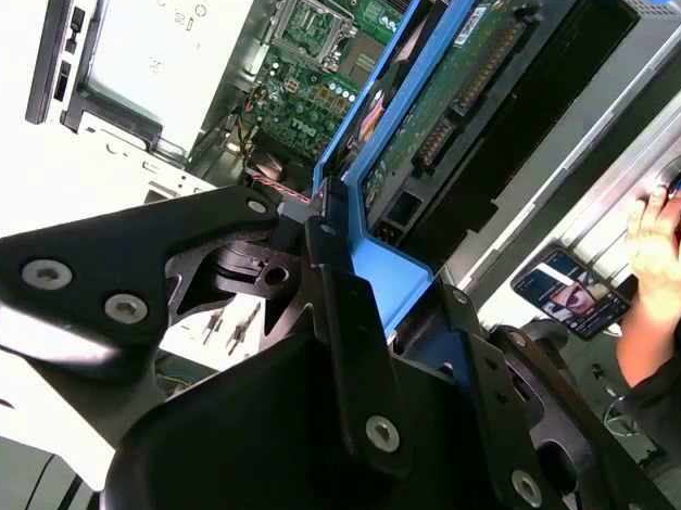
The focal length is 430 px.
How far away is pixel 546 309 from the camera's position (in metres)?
0.568

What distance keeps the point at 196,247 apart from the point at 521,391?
9.1cm

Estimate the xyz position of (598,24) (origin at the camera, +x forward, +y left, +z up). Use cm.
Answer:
(10.0, -6.1, 5.5)

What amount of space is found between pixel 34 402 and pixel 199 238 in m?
0.040

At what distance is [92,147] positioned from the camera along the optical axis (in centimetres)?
28.7

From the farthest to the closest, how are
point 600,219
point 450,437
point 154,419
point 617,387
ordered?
point 617,387 → point 600,219 → point 450,437 → point 154,419

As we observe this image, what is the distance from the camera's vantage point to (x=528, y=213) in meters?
0.322

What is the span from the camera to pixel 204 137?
33.3 cm

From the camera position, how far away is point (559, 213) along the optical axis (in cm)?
31.4

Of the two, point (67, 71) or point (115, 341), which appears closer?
point (115, 341)

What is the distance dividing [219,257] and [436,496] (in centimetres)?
6.9

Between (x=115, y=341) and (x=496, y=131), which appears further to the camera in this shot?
(x=496, y=131)

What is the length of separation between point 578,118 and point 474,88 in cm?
25.5

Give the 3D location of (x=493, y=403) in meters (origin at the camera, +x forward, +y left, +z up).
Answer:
(0.086, -0.031, -0.030)

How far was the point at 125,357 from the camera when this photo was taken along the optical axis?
0.064m

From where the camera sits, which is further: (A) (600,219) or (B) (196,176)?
(A) (600,219)

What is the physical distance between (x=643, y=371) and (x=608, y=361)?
4.213ft

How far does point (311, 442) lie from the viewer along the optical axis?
2.63 inches

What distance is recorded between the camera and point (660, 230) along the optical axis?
18.76 inches

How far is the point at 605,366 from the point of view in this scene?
1.728m

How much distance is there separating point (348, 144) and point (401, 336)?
11.3cm

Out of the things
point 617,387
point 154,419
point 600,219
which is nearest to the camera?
point 154,419

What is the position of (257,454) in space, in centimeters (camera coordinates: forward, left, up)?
(6.1, 1.2, -2.9)
